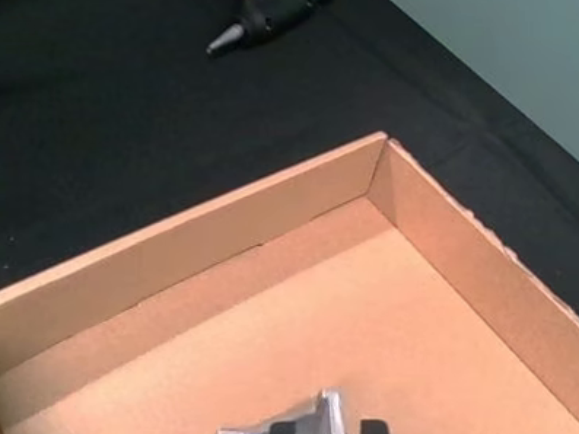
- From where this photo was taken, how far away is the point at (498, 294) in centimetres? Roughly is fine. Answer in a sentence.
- The distance between the lens and the point at (498, 294) is 25 centimetres.
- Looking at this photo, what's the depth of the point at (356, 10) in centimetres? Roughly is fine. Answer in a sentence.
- Measured from the camera, the point at (356, 10) is 41 centimetres away.
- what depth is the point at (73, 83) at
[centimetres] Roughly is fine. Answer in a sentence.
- The camera is separated from the point at (73, 83) by 32 centimetres.
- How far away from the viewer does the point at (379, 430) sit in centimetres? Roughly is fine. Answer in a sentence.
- The range from the camera to the point at (379, 430) is 15 centimetres.
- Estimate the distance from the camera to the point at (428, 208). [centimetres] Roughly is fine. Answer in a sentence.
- The point at (428, 208) sits 27 centimetres from the camera.
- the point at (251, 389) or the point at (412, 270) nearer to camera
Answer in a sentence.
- Of the point at (251, 389) and the point at (412, 270), nearest the camera position is the point at (251, 389).
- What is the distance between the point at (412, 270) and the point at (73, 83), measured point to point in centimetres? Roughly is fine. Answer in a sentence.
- The point at (412, 270) and the point at (73, 83) sit about 21 centimetres from each other.
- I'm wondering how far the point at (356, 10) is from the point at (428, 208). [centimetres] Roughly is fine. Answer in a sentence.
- The vector from the point at (428, 208) to the point at (356, 10) has a length of 20 centimetres.
